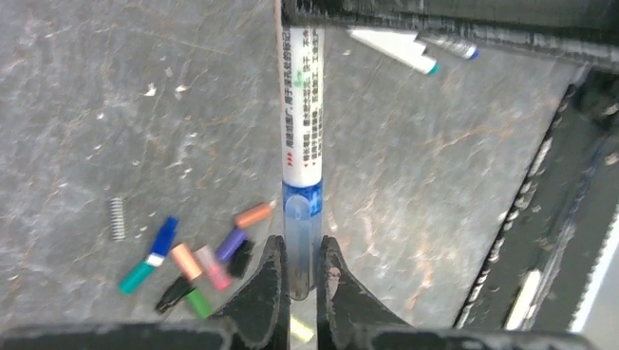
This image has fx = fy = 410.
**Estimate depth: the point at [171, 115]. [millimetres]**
357

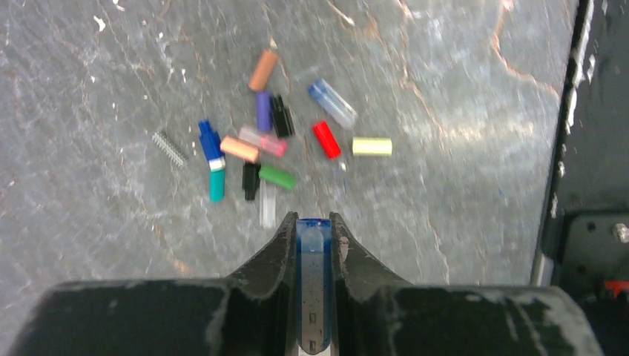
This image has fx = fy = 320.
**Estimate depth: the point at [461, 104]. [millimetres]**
240

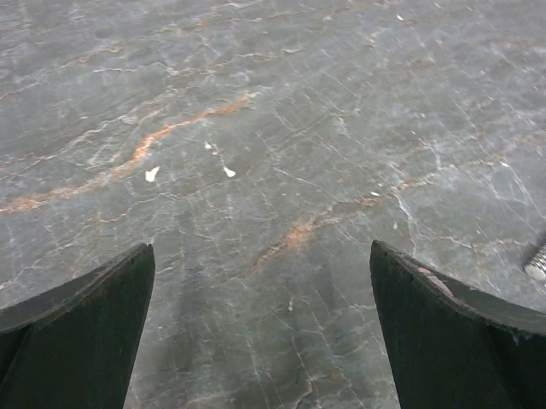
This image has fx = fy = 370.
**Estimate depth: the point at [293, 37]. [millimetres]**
270

